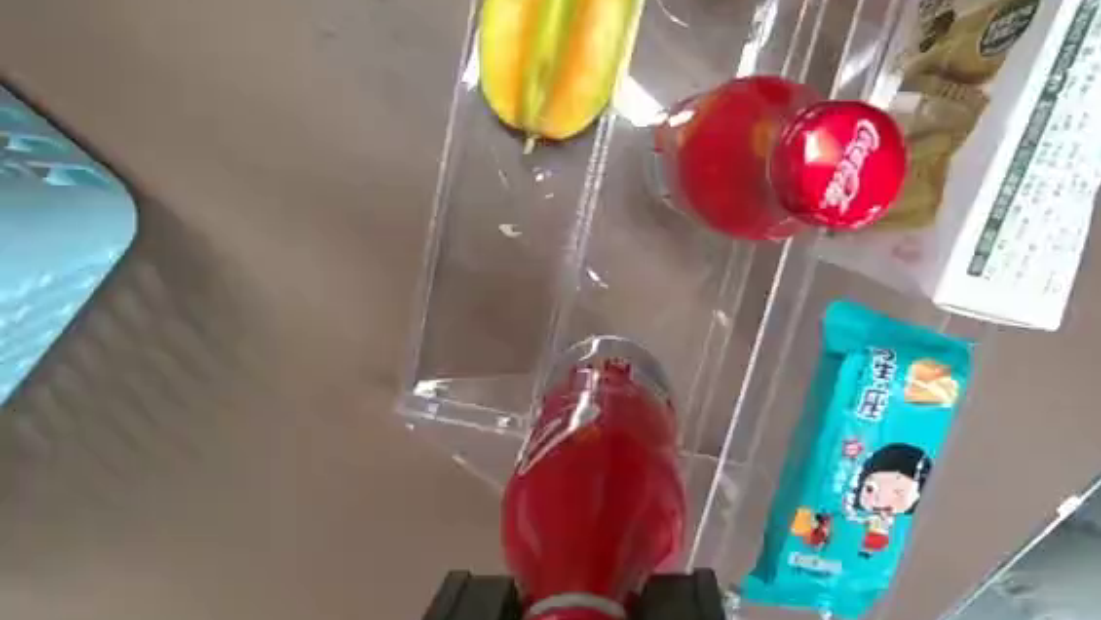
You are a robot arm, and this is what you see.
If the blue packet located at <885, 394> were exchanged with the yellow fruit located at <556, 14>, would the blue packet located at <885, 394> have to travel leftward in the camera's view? Yes.
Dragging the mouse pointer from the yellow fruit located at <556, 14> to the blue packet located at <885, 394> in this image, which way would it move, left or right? Right.
